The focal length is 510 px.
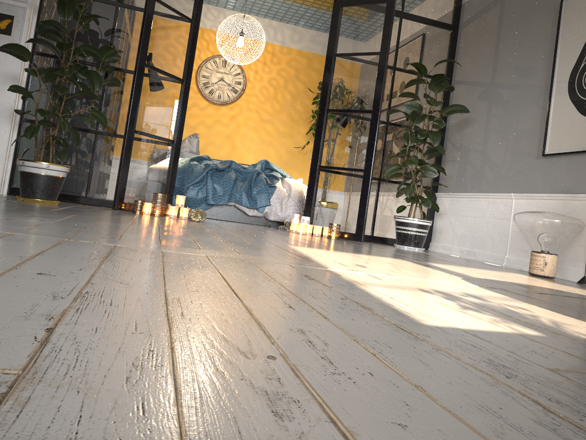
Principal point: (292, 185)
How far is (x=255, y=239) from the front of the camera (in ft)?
9.97

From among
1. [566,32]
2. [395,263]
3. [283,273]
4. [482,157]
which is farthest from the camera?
[482,157]

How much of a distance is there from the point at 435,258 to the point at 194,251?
241cm

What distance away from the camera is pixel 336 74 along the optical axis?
16.2ft

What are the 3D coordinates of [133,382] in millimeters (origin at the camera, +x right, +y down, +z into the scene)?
(-172, 211, 544)

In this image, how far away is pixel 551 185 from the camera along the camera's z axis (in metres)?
3.78

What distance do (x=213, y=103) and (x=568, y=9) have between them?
476 centimetres

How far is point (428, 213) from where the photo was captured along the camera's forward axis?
5.25 meters

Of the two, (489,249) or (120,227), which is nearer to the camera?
(120,227)

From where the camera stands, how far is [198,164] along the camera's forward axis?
17.2ft

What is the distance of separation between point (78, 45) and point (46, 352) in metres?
4.33

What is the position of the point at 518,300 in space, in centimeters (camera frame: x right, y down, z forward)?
(82, 42, 184)

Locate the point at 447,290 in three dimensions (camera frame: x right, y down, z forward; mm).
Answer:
(561, 379, 1834)

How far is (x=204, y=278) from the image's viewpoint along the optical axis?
1314mm

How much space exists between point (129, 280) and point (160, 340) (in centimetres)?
46

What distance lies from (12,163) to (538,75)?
14.4ft

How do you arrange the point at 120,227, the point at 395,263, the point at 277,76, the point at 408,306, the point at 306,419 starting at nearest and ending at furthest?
1. the point at 306,419
2. the point at 408,306
3. the point at 120,227
4. the point at 395,263
5. the point at 277,76

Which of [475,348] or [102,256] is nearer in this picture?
[475,348]

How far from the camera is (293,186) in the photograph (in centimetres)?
539

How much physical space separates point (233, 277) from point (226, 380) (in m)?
0.82

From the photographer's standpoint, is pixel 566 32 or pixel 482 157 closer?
pixel 566 32

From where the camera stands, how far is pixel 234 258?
6.19ft

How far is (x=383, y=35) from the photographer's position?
4710 mm
